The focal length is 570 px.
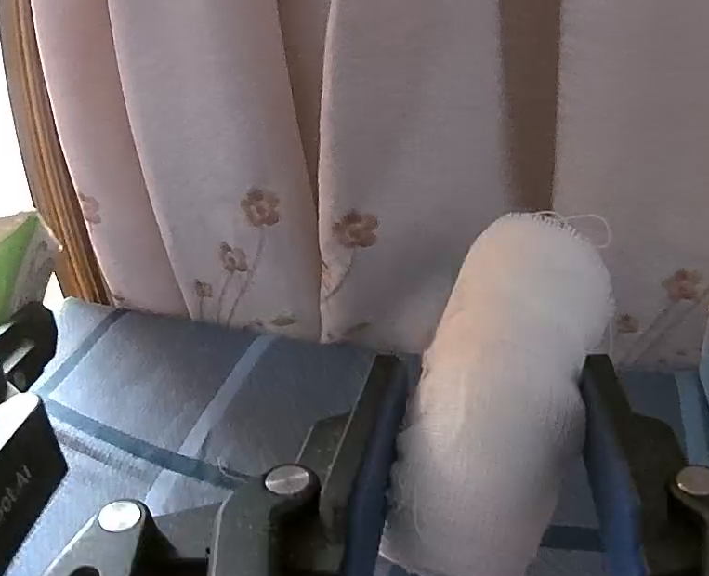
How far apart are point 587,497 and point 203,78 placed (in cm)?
22.8

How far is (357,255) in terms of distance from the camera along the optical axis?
0.823 feet

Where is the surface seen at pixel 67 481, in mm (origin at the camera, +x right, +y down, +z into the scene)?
(-134, 89, 227)

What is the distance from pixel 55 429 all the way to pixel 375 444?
229 millimetres

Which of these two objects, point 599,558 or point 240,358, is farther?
point 240,358

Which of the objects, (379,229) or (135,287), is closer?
(379,229)

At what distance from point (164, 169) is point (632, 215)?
0.212 m

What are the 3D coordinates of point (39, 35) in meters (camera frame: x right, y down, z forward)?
(-0.160, -0.112, 0.227)

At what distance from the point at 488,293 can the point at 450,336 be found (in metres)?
0.012

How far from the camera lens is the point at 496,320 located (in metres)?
0.110

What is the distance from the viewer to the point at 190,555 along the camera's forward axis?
76 mm

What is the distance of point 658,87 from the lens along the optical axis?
172mm

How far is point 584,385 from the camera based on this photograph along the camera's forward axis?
10.4cm

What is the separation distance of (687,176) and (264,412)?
205 millimetres

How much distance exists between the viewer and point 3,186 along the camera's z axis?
1.415 feet

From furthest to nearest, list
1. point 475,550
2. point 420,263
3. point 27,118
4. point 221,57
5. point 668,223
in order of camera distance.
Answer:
point 27,118 → point 420,263 → point 221,57 → point 668,223 → point 475,550

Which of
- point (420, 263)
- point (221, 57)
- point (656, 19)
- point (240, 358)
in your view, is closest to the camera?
point (656, 19)

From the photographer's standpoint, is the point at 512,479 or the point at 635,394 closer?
the point at 512,479

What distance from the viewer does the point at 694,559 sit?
0.061 metres

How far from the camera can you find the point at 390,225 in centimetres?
23.8

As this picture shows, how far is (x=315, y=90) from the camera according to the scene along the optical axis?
9.40 inches

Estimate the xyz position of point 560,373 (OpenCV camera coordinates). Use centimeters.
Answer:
(3.8, 1.7, 10.3)

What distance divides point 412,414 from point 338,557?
39 millimetres
